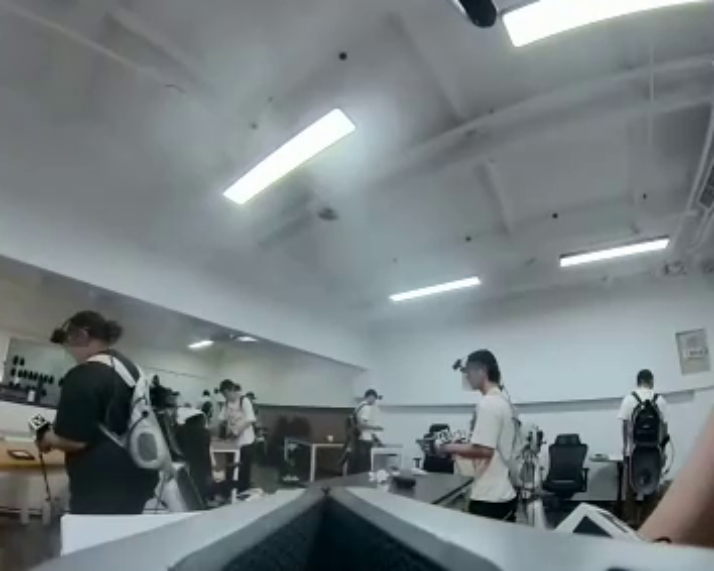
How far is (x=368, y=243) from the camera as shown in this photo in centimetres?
426.3

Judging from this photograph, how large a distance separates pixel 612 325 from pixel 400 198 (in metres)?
3.609

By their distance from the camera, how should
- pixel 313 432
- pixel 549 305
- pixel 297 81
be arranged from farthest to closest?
pixel 313 432, pixel 549 305, pixel 297 81

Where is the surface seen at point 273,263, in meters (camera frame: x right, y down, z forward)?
(-1.220, -0.345, 4.399)

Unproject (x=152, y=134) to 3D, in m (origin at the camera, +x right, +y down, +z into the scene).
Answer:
(-2.040, -1.643, 2.665)

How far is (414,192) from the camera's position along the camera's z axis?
342.9 cm

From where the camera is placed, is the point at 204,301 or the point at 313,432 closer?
the point at 204,301

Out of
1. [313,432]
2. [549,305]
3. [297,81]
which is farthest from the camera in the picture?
[313,432]

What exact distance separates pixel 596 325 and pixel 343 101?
4.461 metres

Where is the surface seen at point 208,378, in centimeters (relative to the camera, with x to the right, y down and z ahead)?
(-351.8, 214.0, 647.0)

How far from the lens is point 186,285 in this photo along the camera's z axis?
3.179 meters

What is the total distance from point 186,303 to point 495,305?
15.068 ft

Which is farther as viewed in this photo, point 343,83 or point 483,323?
point 483,323

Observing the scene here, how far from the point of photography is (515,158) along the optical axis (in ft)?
9.485

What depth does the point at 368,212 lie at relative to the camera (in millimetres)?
3743

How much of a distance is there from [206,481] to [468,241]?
163.63 inches

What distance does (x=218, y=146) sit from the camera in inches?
114.19

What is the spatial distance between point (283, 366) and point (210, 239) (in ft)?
13.531

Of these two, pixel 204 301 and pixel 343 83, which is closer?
pixel 343 83

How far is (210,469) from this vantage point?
221.1 cm

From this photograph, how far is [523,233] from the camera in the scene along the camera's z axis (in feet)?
12.521

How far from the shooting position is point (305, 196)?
3.535 m

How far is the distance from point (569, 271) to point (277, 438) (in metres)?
6.748
